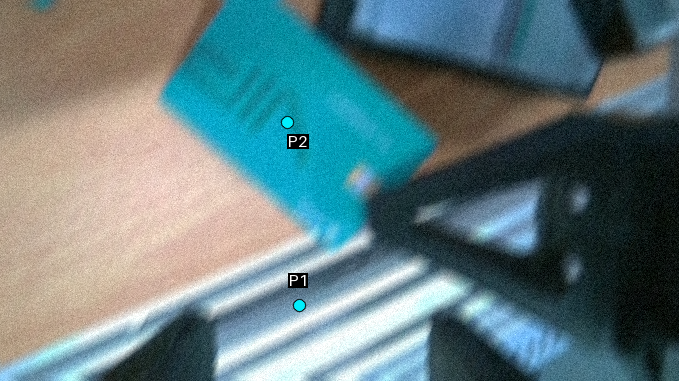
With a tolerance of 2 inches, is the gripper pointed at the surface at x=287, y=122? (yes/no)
yes
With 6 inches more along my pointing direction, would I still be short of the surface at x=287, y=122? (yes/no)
no
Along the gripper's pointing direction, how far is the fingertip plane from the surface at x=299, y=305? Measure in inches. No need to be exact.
~4 inches
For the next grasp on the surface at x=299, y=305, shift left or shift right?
left
